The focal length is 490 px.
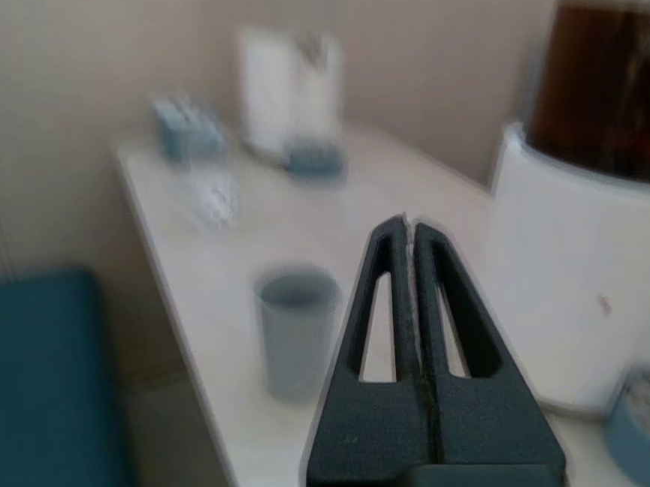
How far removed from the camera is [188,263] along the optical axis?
0.748m

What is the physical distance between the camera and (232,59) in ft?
3.902

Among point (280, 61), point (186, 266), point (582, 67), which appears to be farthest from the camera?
point (280, 61)

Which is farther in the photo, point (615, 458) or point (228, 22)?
point (228, 22)

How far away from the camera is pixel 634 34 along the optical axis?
1.143 feet

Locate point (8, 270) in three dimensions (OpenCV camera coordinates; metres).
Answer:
(-0.726, 0.063, 1.171)

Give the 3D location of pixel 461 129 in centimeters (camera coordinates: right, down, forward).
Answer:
(45.9, -38.4, 161.8)

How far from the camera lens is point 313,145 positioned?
1.063 meters

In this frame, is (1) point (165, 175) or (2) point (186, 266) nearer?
(2) point (186, 266)

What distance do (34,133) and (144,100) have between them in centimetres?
23.4

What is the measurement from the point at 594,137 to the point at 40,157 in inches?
43.51

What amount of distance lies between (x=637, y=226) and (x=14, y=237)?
1229 mm

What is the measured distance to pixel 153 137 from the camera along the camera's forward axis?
1187 mm

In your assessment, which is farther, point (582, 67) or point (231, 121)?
point (231, 121)

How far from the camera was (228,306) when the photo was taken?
647 mm

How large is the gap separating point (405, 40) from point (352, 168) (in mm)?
455

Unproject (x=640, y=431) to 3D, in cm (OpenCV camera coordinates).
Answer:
(27.9, 16.7, 40.6)

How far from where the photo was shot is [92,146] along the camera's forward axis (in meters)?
1.139

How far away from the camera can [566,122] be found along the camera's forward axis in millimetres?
408

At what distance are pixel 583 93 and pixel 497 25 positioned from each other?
4.180ft

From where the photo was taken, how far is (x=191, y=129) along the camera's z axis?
110.6 centimetres

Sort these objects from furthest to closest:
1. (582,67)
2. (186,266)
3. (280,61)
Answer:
(280,61), (186,266), (582,67)

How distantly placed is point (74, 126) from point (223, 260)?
587mm
